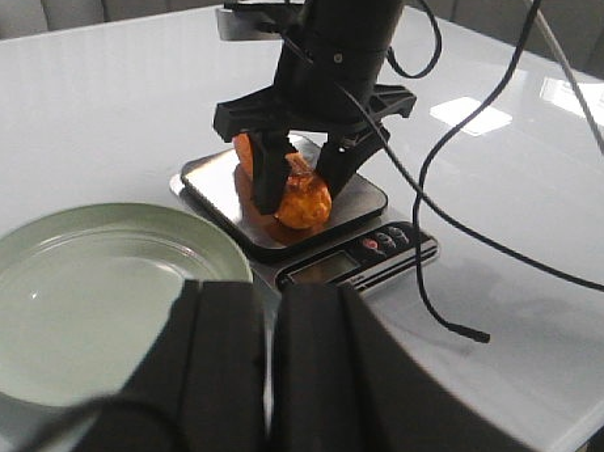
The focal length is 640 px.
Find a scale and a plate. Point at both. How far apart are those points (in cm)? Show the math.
Scale: pixel (363, 248), depth ≈ 49.7 cm
Plate: pixel (59, 309), depth ≈ 44.3 cm
Gap in the image plane ≈ 22.0 cm
Depth gap = 49.7 - 44.3 = 5.4 cm
Total distance = √(gap in the image plane² + depth gap²) = √(22.0² + 5.4²) = 22.7 cm
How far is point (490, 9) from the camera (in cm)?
113.5
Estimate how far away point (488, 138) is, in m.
0.717
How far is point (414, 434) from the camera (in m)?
0.069
